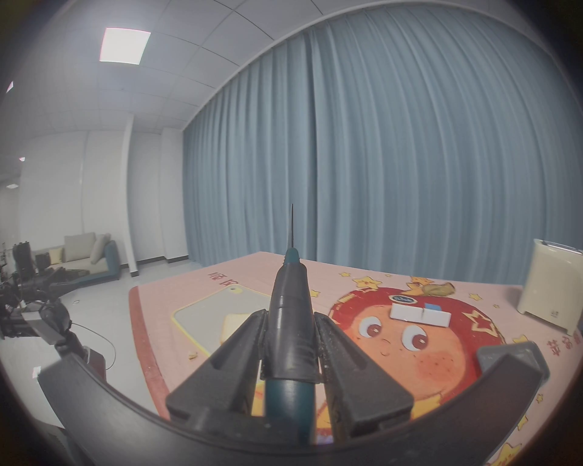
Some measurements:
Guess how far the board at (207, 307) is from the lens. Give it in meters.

0.302 meters

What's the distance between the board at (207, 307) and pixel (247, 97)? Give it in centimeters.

207.9 centimeters

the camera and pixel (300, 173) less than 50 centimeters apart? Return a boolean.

false

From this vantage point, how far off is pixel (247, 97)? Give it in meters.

1.427 meters

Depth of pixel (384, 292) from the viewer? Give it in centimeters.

34.8 centimeters

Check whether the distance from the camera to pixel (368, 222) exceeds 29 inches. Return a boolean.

true

